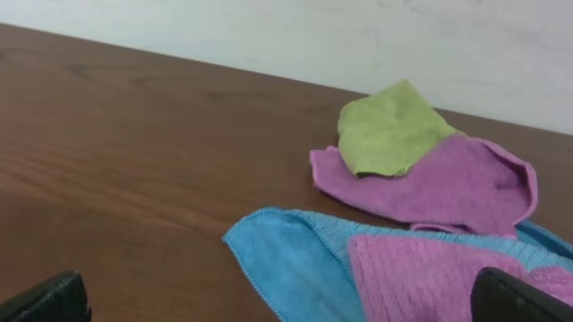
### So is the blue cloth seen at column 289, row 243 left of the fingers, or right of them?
right

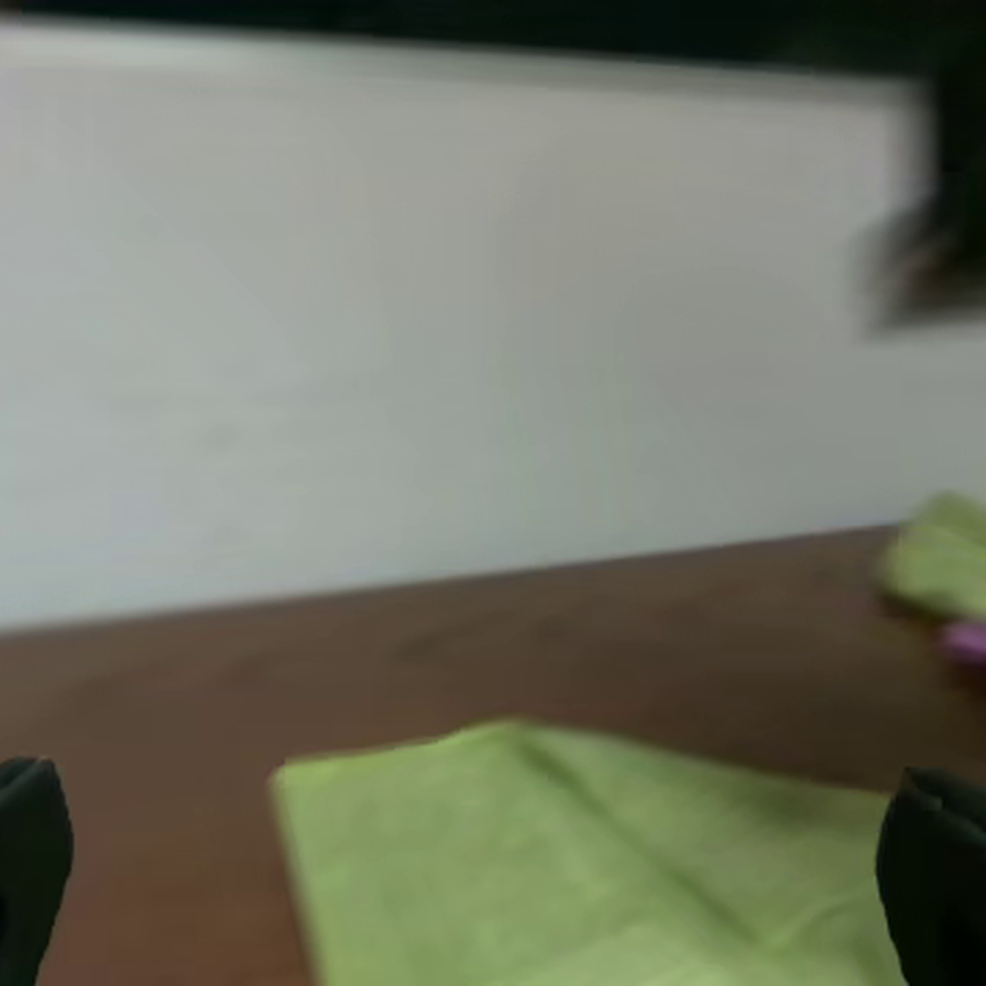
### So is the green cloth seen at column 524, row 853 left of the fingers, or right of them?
right

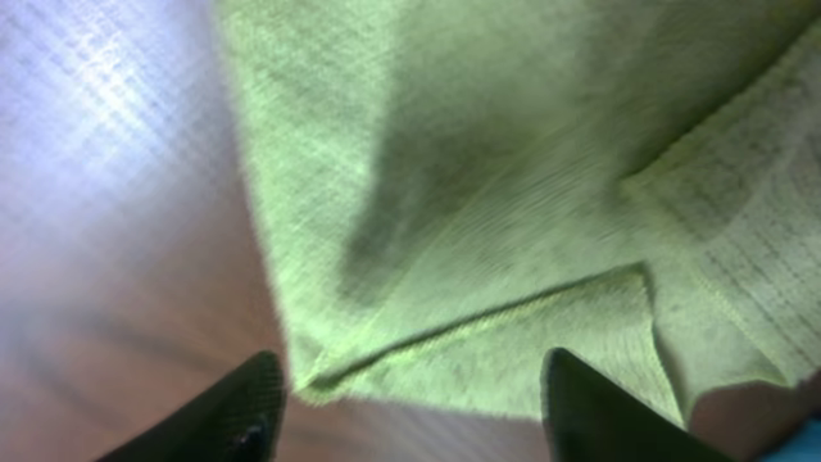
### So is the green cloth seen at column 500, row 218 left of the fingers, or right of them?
right

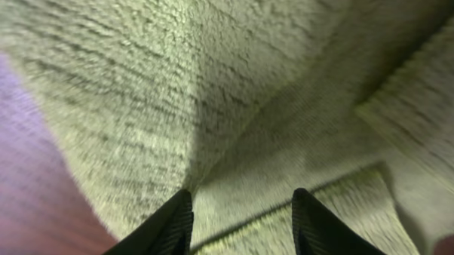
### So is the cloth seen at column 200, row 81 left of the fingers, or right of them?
left

